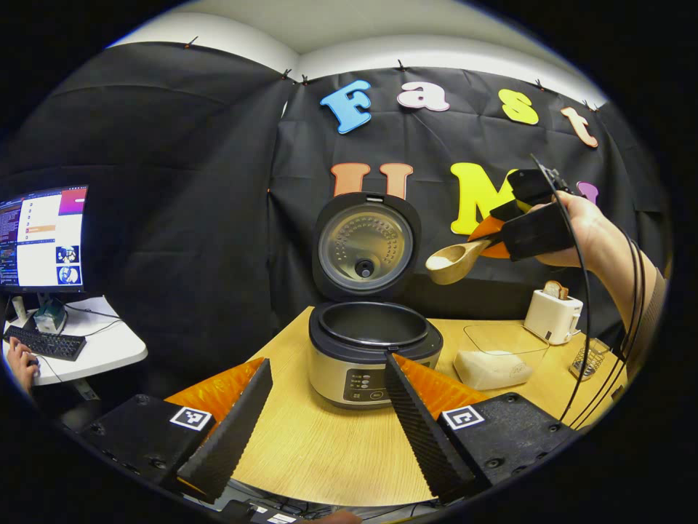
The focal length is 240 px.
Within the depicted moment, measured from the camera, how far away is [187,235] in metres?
0.677

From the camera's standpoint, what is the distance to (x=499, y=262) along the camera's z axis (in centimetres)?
67.6

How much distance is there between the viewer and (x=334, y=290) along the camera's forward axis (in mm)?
464

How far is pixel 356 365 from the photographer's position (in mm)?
262

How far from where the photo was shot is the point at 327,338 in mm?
314

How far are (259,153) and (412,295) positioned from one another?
0.899 metres

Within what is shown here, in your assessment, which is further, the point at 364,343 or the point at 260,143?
the point at 260,143

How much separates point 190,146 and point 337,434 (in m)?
1.009

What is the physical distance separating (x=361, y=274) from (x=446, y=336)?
0.384 m

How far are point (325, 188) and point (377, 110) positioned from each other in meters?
0.471

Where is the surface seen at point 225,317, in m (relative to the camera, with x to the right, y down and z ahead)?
(-0.485, 0.251, 0.795)

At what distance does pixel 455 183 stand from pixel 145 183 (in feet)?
3.524

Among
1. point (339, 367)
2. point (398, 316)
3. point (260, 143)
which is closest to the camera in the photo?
point (339, 367)

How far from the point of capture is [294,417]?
0.265 meters

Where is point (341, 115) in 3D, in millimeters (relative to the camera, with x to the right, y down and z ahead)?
(-21, -754, 849)

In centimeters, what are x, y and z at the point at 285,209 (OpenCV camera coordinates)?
(-25.3, -23.8, 87.8)

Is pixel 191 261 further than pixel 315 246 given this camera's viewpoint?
Yes

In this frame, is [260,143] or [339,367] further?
[260,143]

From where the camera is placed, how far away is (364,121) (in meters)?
0.816

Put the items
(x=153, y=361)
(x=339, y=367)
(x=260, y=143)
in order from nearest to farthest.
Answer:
(x=339, y=367)
(x=153, y=361)
(x=260, y=143)

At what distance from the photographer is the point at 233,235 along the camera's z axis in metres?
0.800

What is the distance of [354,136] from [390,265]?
71.0cm

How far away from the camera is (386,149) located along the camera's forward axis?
79.9 cm
